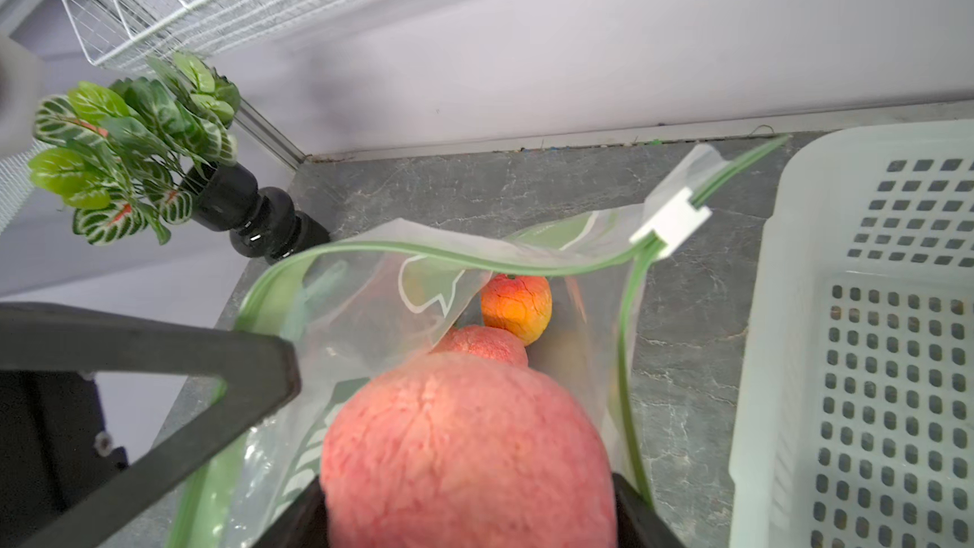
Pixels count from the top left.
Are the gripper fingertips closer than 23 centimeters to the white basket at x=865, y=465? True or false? False
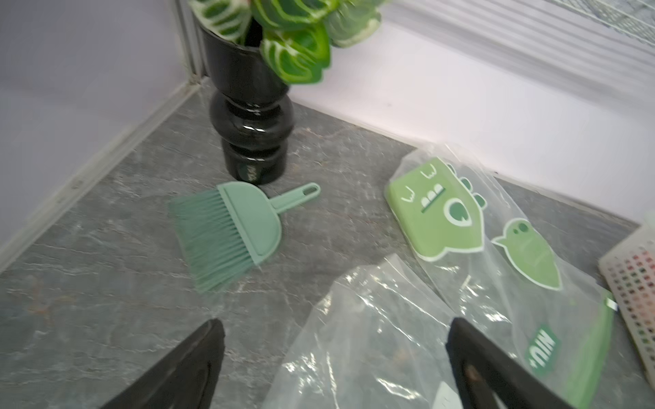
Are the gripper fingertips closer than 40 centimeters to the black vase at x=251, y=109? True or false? True
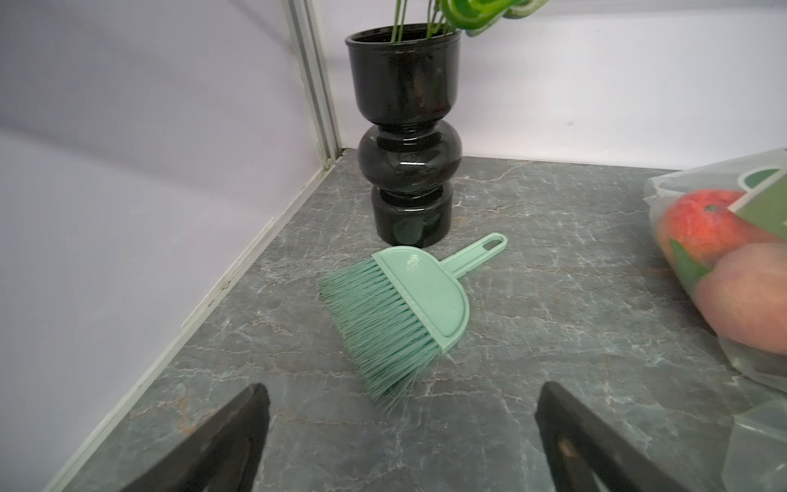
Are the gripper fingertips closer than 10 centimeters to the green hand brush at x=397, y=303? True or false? False
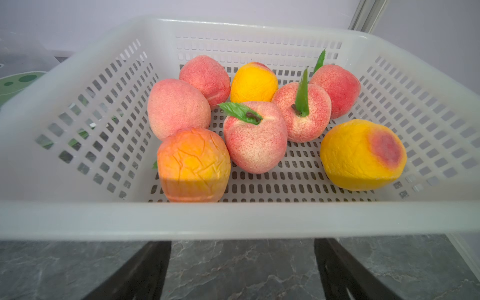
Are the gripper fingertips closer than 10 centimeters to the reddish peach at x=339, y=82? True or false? False
